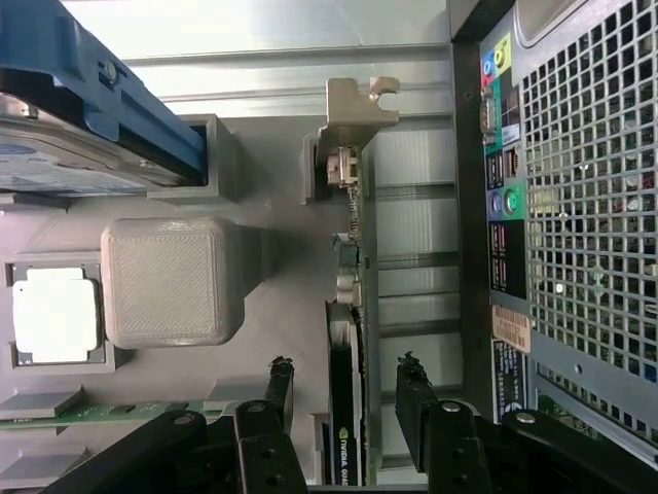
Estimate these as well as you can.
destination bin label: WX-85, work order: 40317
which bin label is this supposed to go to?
WX-85

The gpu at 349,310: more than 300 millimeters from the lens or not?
No.

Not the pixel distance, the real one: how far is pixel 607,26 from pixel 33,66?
Estimated: 155 millimeters.

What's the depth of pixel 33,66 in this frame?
Somewhere near 74 millimeters.

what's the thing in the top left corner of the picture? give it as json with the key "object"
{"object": "hard drive in a blue caddy"}

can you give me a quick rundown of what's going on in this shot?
a black two-fingered gripper is reaching in from the bottom over a grey fixture holding computer parts. there's a graphics card standing upright in the middle, with a drive, a pale rounded block and a square chip on the left. a metal computer case with ports and a perforated panel runs down the right side.

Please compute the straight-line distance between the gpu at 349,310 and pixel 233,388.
I'd say 101 millimeters.

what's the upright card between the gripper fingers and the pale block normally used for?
rendering graphics on a computer

